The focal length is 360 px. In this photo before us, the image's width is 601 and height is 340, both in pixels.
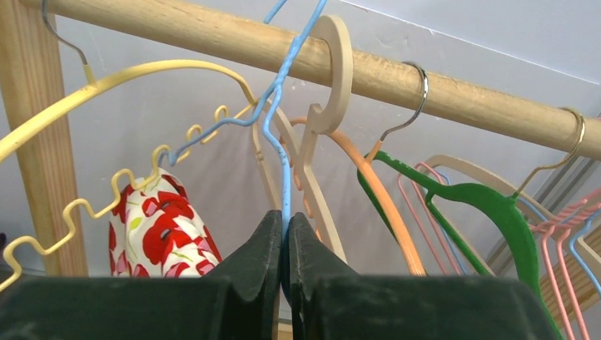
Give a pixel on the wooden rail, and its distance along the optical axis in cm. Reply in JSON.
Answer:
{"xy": [192, 24], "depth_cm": 21.4}

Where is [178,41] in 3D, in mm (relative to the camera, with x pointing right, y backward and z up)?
(-75, -218, 79)

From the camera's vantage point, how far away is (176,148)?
0.55 m

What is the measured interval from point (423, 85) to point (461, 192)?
0.507ft

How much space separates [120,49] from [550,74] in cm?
58.5

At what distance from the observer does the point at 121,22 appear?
0.21 m

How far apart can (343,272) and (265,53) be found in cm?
17.3

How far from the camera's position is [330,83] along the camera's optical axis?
0.24 m

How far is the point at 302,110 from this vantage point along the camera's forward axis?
1.711ft

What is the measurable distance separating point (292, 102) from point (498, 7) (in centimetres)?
28.8

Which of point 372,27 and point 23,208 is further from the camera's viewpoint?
point 23,208

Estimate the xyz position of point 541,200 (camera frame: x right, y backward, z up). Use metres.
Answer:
(0.392, -0.591, -0.050)

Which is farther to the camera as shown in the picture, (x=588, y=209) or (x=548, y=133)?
(x=588, y=209)

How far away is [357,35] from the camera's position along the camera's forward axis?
0.47 metres

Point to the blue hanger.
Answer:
(283, 72)

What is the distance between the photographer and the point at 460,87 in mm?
244

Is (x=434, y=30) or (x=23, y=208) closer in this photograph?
(x=434, y=30)

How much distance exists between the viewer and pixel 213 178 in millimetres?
571

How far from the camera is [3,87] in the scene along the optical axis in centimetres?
22.3
